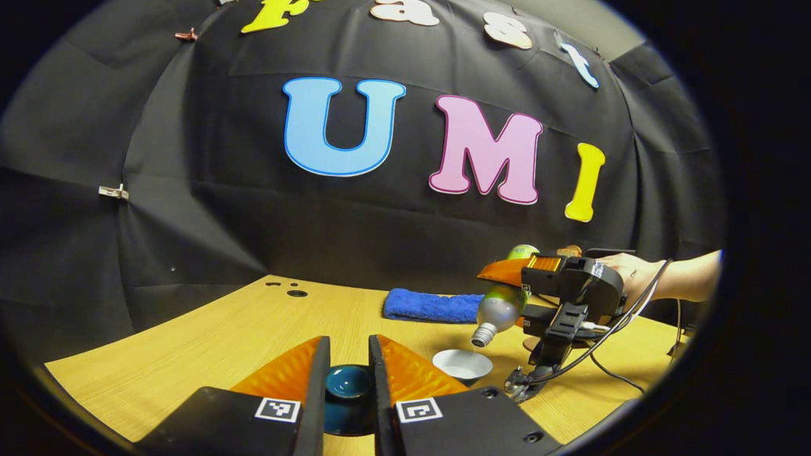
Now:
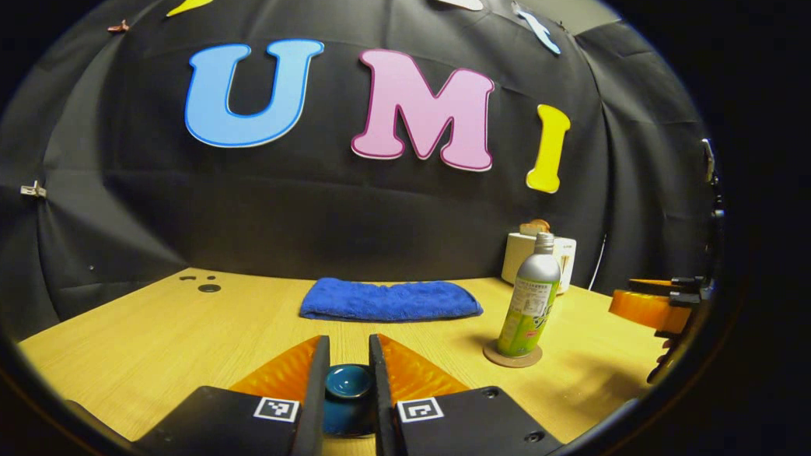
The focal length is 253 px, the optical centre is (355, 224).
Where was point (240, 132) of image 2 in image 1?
[337, 163]
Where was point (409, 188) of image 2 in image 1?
[471, 218]
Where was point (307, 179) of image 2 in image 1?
[393, 207]
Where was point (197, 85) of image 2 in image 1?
[294, 114]
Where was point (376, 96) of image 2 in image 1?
[449, 140]
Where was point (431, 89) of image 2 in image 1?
[493, 133]
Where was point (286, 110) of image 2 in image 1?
[377, 147]
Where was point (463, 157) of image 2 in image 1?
[515, 193]
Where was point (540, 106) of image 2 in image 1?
[580, 145]
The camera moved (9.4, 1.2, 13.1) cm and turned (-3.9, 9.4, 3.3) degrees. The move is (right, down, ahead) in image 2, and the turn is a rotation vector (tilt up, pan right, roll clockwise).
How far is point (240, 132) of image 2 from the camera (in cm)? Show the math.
Same point in image 1: (337, 163)
Lens distortion: too large to triangulate
Estimated depth ≈ 48.8 cm
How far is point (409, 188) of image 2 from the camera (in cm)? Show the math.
Same point in image 1: (471, 218)
Lens distortion: too large to triangulate
Estimated depth ≈ 59.3 cm
